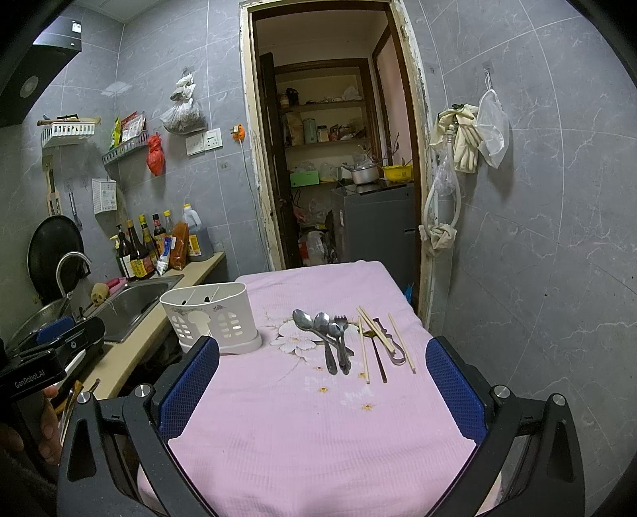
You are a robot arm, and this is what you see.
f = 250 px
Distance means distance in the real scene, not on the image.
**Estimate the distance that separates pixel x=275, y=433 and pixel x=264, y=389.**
8.8 cm

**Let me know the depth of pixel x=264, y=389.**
35.2 cm

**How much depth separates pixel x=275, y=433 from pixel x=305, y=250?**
171.0 cm

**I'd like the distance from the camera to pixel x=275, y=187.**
108.0 cm

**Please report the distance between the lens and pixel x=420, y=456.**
21.3 cm

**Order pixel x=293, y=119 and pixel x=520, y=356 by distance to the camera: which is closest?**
pixel x=520, y=356

